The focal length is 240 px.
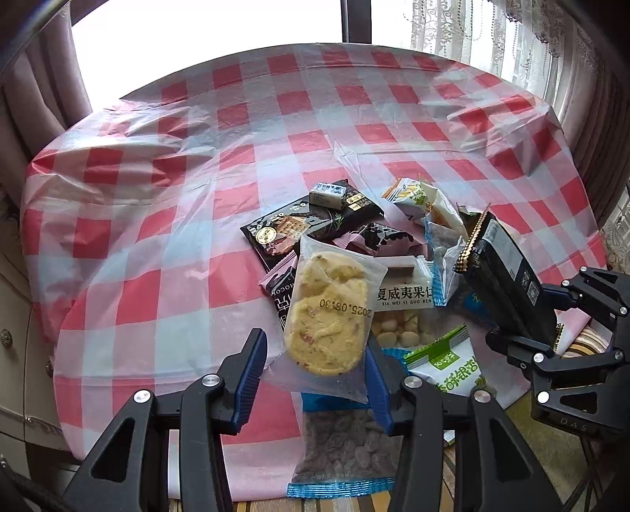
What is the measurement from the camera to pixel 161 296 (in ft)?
0.66

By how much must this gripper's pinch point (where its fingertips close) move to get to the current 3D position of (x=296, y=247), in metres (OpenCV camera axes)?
(-0.012, -0.056, 0.073)

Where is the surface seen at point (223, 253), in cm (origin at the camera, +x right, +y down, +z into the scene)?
(-8.5, -1.9, 22.4)

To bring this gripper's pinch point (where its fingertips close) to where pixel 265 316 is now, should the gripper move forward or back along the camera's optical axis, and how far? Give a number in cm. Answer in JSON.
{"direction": "forward", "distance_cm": 5.5}

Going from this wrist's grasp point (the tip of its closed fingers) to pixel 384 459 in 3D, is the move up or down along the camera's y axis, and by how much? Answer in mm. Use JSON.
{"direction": "down", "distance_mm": 74}

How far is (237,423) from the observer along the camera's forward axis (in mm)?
62

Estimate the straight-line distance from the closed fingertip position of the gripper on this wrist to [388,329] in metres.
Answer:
0.06

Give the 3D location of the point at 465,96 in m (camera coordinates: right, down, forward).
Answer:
(0.320, -0.364, 0.326)

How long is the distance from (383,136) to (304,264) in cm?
32.9

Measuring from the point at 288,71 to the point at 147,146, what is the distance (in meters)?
0.29

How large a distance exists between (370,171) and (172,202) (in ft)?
0.88

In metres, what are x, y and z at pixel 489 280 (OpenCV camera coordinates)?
(0.107, 0.005, 0.117)

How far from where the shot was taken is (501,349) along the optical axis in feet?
0.41

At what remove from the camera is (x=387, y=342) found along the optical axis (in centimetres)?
15.7

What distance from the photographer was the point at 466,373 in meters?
0.12

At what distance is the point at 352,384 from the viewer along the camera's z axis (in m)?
0.10

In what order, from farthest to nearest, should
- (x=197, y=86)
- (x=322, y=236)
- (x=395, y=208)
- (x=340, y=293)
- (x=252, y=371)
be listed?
(x=197, y=86)
(x=395, y=208)
(x=322, y=236)
(x=340, y=293)
(x=252, y=371)

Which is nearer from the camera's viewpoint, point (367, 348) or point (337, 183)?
point (367, 348)

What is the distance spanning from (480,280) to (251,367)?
13.3 cm

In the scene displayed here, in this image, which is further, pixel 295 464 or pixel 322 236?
pixel 322 236

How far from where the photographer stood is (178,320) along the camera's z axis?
7.33 inches

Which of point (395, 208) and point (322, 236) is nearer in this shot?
point (322, 236)

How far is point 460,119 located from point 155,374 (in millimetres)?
589

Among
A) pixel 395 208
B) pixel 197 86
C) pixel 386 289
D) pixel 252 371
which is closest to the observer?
pixel 252 371

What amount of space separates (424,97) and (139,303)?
1.908 feet

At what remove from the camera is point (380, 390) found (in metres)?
0.08

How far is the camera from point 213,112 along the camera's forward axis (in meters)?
0.35
